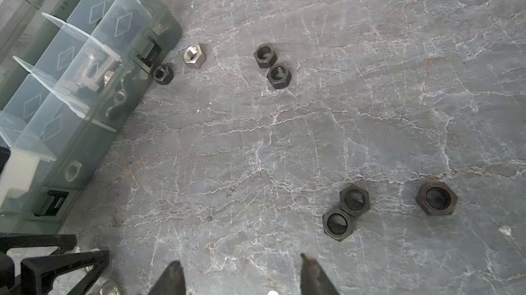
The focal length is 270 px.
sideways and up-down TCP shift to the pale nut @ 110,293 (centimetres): left: 12.1 and down: 16.0
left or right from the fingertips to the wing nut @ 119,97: left
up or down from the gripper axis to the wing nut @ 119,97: down
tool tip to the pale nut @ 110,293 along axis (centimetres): 9.7
